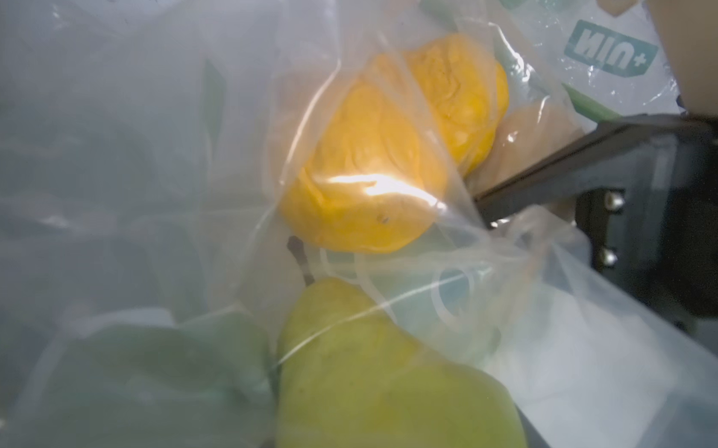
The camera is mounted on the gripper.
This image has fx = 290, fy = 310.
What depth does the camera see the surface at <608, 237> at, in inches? Its depth is about 4.2 in.
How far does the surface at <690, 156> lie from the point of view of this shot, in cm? 8.9 cm from the camera.
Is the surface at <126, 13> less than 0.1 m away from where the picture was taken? nope
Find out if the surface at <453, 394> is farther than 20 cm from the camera nope
